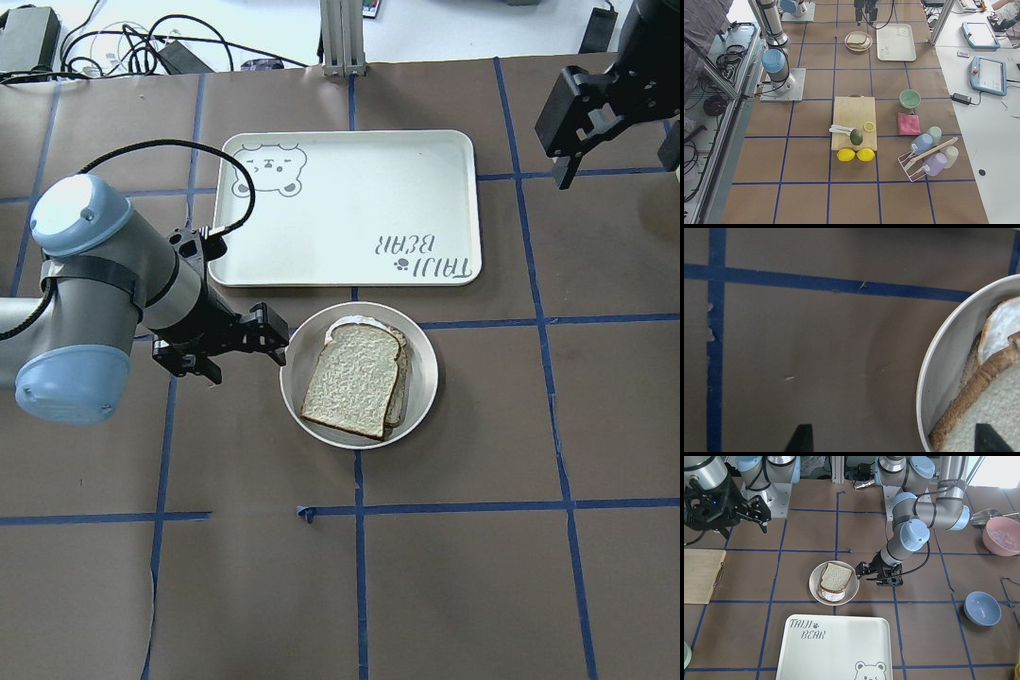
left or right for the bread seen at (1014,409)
right

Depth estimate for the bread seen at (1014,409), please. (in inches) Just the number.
9.0

